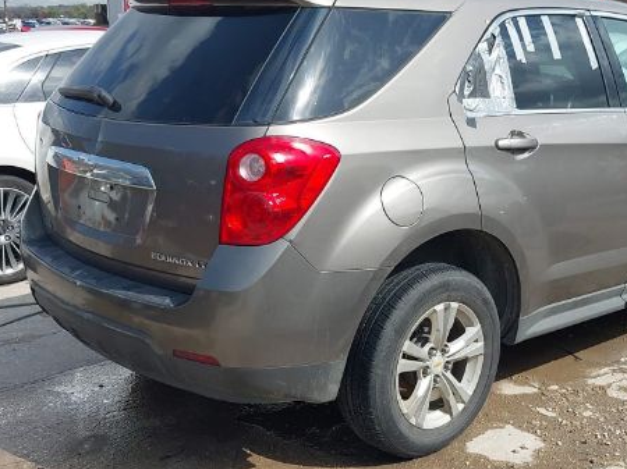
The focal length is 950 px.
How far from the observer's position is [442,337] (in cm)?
370

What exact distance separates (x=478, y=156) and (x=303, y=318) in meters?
1.00

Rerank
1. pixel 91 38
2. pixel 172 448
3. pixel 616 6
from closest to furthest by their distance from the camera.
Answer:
pixel 172 448 < pixel 616 6 < pixel 91 38

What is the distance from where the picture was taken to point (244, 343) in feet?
10.6

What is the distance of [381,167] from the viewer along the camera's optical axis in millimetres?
3393

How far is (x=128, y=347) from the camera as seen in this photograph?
11.6 ft

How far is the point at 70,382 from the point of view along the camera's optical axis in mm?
4652

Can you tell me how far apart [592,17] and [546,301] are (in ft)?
4.49

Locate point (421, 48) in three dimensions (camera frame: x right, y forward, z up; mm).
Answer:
(420, 3682, 725)

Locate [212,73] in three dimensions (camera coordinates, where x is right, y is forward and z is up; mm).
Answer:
(-368, 3510, 592)

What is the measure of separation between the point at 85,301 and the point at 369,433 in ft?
3.93

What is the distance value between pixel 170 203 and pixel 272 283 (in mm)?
480

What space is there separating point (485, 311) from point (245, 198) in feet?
3.91

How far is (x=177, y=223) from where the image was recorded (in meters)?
3.35

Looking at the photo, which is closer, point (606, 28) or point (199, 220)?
point (199, 220)

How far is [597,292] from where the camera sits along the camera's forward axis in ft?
14.4

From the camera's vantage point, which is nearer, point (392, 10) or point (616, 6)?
point (392, 10)

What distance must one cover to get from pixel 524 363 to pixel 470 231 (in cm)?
135

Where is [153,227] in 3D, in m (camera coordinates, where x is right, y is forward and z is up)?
(-0.57, 3.44, 0.02)

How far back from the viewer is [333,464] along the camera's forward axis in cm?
379

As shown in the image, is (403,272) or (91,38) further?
(91,38)

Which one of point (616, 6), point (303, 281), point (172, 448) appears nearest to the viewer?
point (303, 281)

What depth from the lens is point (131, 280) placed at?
3586mm
